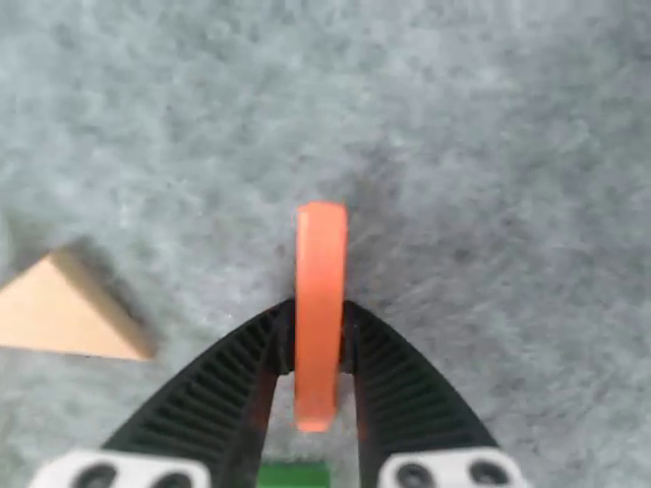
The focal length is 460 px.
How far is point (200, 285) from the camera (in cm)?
11.6
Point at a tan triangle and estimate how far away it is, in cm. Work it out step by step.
Location: (63, 310)
Opposite edges: (73, 352), (82, 266)
Span in pixels = √((82 − 73)² + (352 − 266)²) = 86 px
Actual span ≈ 2.1 cm
Distance = focal length × actual span ÷ span in pixels = 460 × 2.1 ÷ 86 = 11.2 cm
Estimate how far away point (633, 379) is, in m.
0.131
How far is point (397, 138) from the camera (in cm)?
10.5
